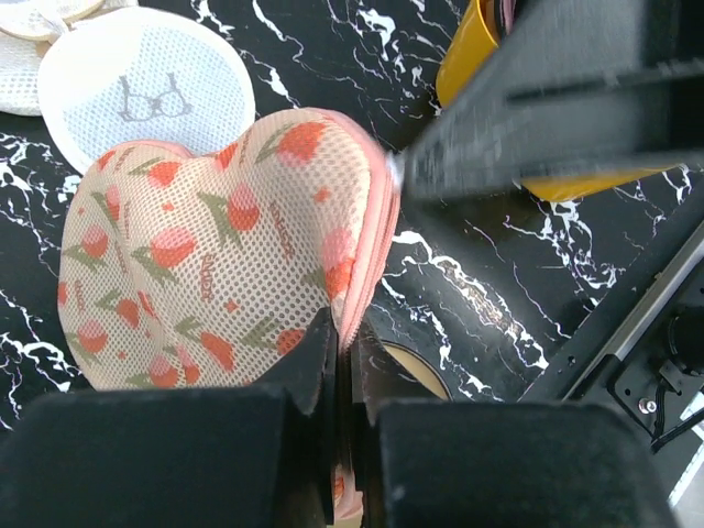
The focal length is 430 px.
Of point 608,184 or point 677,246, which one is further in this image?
point 677,246

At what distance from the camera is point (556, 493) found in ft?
0.106

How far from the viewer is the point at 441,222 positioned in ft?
1.297

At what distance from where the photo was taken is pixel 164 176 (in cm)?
22.8

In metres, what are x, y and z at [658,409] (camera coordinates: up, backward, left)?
(-0.132, -0.394, -0.284)

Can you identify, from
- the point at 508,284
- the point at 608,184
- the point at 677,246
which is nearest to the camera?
the point at 608,184

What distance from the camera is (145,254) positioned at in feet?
0.710

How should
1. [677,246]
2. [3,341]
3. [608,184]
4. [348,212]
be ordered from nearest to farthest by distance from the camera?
[348,212], [3,341], [608,184], [677,246]

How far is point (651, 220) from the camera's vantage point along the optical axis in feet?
1.458

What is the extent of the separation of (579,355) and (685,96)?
0.367 m

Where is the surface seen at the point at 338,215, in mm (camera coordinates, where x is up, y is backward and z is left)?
(16, -133, 5)

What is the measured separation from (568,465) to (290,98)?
400 millimetres

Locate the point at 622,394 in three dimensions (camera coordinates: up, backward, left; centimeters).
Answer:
(-11.6, -39.1, -24.7)

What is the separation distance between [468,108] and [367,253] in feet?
0.156

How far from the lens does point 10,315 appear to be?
1.025 feet

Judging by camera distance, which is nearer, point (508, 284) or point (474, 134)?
point (474, 134)

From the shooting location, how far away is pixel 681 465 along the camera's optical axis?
39.5cm

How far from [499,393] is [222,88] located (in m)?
0.360

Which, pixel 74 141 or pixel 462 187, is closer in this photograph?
pixel 462 187

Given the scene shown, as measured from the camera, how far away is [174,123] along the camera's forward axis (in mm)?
359

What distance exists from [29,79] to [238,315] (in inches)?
12.19

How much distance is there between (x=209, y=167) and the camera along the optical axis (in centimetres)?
21.0

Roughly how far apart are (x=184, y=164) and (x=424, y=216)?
227mm
